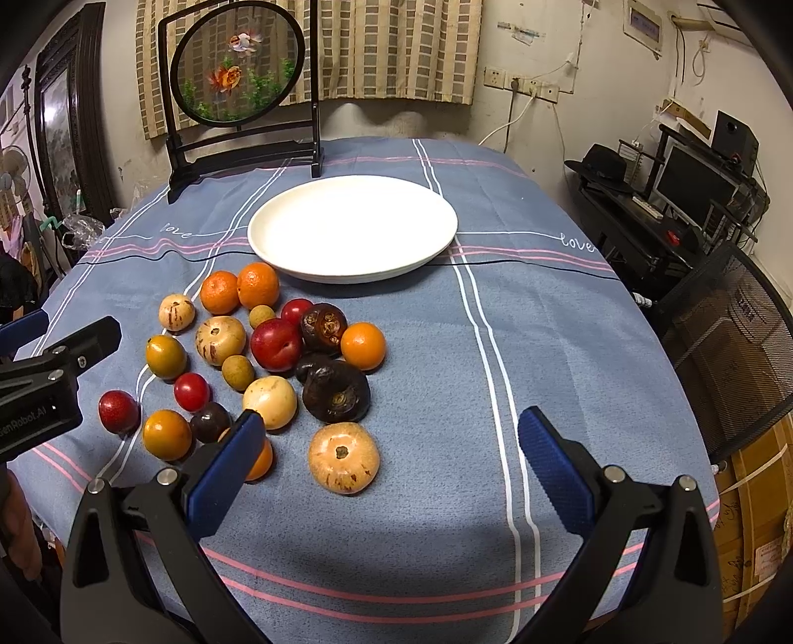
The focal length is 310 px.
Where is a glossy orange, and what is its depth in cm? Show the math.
Location: (362, 341)
Endpoints: (343, 333), (384, 356)
Apparent size = √((384 − 343)² + (356 − 333)²) = 47 px
Actual size ≈ 3.5 cm
Depth = focal length × actual size ÷ apparent size = 310 × 3.5 ÷ 47 = 23.1 cm
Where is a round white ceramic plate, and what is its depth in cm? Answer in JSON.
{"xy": [356, 229], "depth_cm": 37.7}
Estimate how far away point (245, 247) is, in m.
0.347
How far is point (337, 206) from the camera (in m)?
0.417
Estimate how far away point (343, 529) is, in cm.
15.3
